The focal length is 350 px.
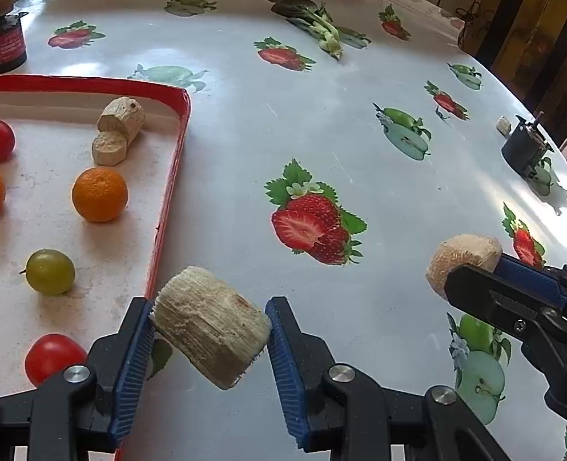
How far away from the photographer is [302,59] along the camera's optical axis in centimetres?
41.1

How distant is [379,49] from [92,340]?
1.878 feet

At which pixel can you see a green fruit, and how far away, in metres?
(50, 271), 0.152 metres

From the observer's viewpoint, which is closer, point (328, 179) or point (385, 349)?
point (385, 349)

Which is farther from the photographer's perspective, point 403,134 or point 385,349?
point 403,134

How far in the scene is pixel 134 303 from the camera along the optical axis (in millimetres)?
106

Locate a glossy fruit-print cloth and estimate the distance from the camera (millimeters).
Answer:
(340, 116), 349 millimeters

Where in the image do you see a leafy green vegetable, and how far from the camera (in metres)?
[314,21], 0.473 metres

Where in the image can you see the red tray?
(176, 173)

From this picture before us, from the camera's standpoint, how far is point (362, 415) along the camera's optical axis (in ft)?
0.222

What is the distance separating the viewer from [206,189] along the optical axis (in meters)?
0.242

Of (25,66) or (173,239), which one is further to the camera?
(25,66)

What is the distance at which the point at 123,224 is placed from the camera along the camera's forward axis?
20.4cm

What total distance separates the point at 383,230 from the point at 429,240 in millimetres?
46

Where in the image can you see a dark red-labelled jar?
(0, 41)

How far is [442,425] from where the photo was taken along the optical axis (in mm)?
63

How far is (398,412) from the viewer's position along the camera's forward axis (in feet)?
0.241

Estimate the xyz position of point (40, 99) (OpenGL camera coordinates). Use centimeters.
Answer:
(-20.8, 11.7, -23.9)

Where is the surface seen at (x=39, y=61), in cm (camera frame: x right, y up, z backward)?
(-26.2, 19.2, -28.9)

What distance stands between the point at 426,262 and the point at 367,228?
2.25 inches

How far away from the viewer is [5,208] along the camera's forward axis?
0.592ft

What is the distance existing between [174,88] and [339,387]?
25.2 centimetres
